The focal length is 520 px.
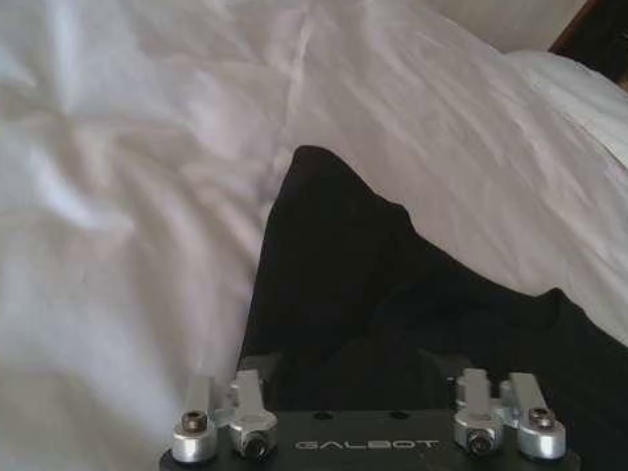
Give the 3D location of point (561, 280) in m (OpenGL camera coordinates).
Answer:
(0.237, -0.043, -0.494)

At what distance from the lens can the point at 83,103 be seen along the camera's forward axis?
0.326 metres

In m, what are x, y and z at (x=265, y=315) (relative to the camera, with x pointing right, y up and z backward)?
(-0.024, -0.040, -0.259)

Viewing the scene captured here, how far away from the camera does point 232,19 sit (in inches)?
20.94

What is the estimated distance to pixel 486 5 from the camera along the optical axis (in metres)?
3.229

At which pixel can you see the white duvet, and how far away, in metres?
(71, 188), 0.257 metres

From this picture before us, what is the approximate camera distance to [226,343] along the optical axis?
24.0 centimetres

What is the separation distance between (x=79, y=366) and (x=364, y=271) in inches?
7.14

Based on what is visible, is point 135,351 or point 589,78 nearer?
point 135,351

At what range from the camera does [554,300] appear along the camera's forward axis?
1.463ft

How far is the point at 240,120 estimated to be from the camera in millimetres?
388

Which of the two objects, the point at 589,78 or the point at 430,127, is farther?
the point at 589,78

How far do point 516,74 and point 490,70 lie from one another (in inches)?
10.55

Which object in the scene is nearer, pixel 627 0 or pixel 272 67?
pixel 272 67

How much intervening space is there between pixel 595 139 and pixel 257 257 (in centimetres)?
107.1

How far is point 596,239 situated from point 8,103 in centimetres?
60.3

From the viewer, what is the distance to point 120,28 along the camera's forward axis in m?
0.399

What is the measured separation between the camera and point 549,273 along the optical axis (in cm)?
49.2
